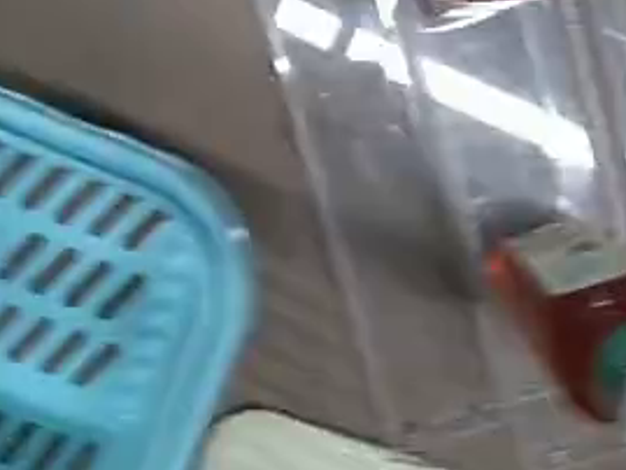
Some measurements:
Which one is less deep in the scene, the surface at (408, 31) or the surface at (215, 331)? -> The surface at (215, 331)
What is the direct line distance between the surface at (496, 215) and the surface at (447, 245)? -> 3.5 cm
What depth would a depth sensor at the camera report for the surface at (494, 19)? -> 52.1 cm
How far is the surface at (494, 19) located from the surface at (313, 271)? -> 18.4 cm
Estimate depth: the surface at (19, 343). -> 56.3 cm
How far from the camera would you say the surface at (313, 271) is? -> 55.2 cm
How far off is the surface at (496, 215) from whoever took this picture? -> 54.0 cm
